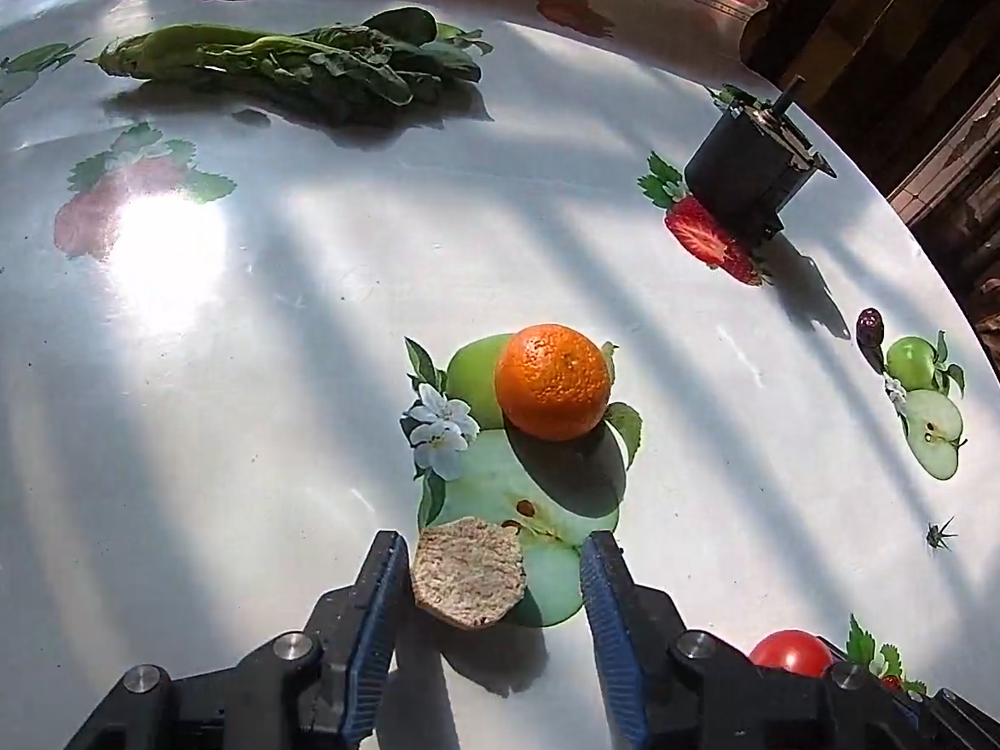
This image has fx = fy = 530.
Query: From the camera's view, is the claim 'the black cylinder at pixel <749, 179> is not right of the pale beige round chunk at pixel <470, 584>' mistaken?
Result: Yes.
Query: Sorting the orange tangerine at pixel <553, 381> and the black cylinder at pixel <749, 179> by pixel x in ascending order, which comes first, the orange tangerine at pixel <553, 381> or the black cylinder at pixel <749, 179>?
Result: The orange tangerine.
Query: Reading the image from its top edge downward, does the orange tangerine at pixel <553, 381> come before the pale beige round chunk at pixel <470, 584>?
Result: Yes.
